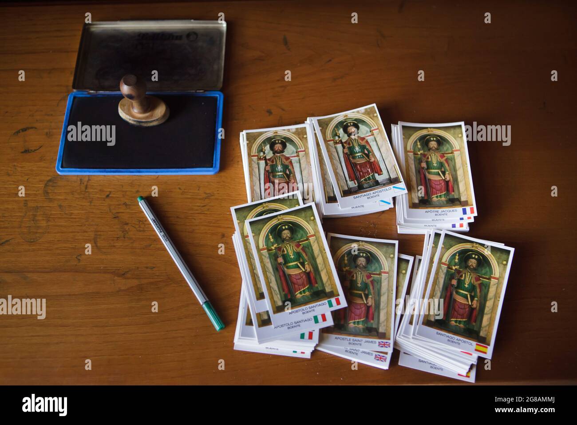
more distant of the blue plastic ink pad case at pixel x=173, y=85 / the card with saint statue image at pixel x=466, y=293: The blue plastic ink pad case.
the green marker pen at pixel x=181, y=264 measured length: 16 centimetres.
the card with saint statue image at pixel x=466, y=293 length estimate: 11 centimetres.
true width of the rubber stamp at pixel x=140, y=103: 4 centimetres.
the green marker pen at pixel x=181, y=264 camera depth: 56 centimetres.
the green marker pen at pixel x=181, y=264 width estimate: 1 centimetre.
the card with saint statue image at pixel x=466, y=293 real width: 8 centimetres.
